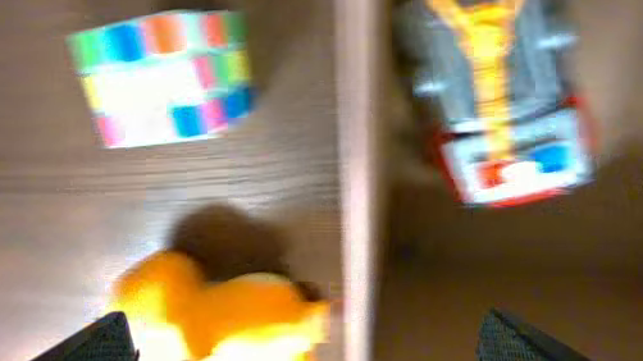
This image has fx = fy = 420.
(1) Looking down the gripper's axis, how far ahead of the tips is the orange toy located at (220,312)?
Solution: 118 millimeters
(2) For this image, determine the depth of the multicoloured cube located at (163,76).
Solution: 185 millimeters
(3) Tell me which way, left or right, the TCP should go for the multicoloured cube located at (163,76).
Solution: left
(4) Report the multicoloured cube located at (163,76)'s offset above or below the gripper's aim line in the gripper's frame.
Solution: up: 35 millimeters
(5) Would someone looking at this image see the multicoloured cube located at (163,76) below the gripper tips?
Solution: no
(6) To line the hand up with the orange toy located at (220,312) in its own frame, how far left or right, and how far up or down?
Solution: left: 54 millimeters, down: 105 millimeters
